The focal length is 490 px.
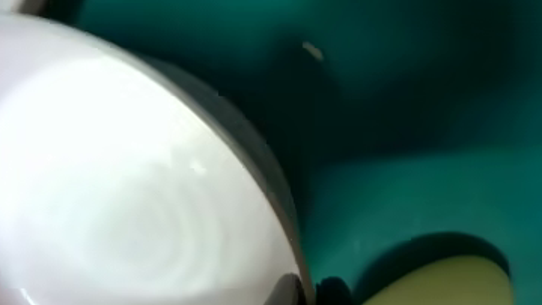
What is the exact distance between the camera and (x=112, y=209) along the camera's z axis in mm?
136

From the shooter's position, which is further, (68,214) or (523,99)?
(68,214)

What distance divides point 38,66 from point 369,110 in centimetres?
8.0

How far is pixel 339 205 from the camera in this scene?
12.8 cm

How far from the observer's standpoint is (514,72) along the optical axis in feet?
0.336

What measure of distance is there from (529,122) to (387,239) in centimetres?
4.5

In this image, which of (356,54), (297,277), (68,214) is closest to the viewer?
(297,277)

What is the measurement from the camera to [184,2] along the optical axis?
12.5 cm

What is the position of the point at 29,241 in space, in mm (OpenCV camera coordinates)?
(-66, 24, 141)

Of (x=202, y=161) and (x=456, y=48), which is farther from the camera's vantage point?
(x=202, y=161)

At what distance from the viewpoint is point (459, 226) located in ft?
0.388

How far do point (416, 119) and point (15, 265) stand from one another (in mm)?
115

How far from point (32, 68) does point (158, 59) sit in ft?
0.097

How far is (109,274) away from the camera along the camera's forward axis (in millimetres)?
142

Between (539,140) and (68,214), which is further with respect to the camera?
(68,214)

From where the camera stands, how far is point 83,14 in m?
0.133

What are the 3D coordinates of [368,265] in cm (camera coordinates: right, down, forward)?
(2.6, 3.0, 13.0)

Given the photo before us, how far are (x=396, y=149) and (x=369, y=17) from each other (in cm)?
3.2

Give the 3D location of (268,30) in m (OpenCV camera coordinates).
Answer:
(0.000, -0.030, 0.119)

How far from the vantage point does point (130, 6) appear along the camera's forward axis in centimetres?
13.0

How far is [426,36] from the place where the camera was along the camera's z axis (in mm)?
107

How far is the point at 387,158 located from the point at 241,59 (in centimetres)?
4.4

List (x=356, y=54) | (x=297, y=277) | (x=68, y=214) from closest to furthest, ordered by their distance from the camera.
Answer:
(x=297, y=277)
(x=356, y=54)
(x=68, y=214)
